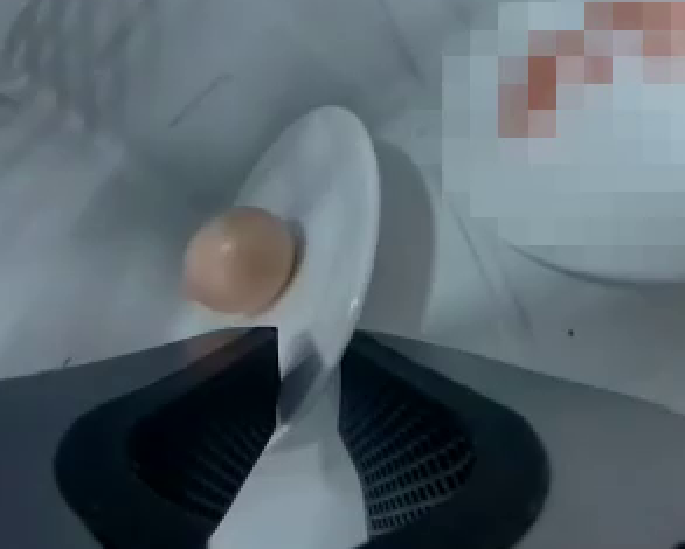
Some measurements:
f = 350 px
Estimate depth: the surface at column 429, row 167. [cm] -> 14.3 centimetres or so.
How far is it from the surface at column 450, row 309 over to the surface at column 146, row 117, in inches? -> Somewhere around 7.7 inches.
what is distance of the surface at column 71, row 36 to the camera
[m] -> About 0.131 metres.
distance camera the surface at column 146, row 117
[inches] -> Around 7.0 inches.
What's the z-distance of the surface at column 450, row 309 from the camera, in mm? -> The depth is 120 millimetres.
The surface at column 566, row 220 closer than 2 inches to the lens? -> no
